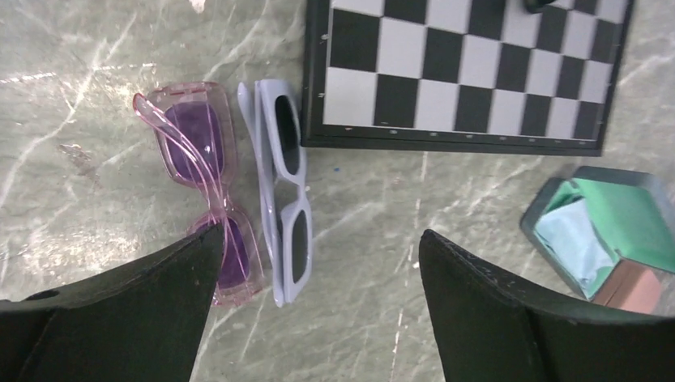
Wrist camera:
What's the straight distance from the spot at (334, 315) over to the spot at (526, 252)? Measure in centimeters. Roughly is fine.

22 centimeters

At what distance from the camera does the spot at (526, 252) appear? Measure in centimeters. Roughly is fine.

37 centimeters

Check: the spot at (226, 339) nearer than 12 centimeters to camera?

no

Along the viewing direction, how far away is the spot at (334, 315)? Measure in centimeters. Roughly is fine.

29 centimeters

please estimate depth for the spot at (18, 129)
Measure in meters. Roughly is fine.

0.18 meters

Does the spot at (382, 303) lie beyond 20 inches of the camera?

no

